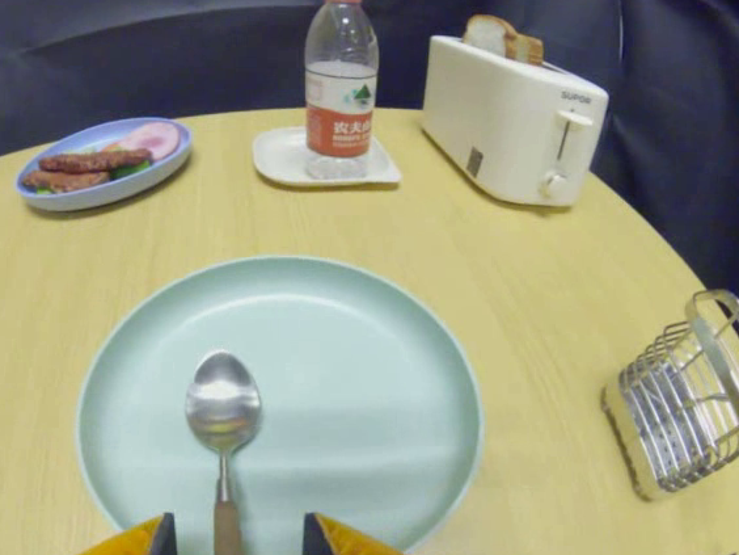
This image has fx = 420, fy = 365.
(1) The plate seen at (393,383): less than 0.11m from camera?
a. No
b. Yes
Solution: a
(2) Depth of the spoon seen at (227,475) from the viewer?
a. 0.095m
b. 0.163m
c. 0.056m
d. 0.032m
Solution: b
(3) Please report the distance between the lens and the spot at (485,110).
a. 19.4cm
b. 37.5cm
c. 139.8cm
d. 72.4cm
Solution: b
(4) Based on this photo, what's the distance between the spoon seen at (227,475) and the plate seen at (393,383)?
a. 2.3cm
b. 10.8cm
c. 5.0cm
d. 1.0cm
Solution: b
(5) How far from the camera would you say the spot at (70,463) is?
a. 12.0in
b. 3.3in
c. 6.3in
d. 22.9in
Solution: c
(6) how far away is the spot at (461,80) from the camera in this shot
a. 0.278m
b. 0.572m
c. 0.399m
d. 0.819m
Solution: c
